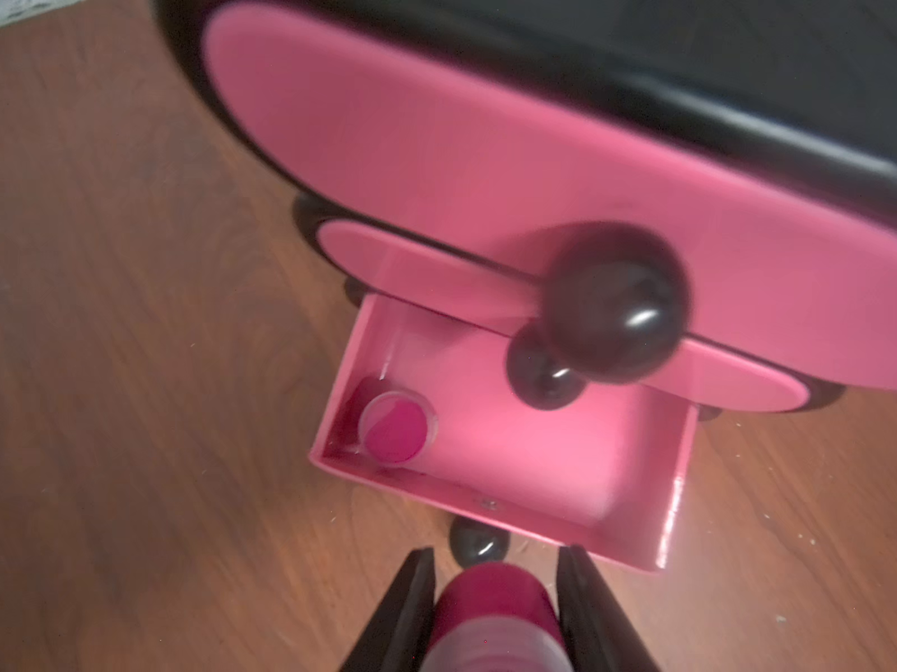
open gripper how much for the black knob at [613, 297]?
roughly 2.7 cm

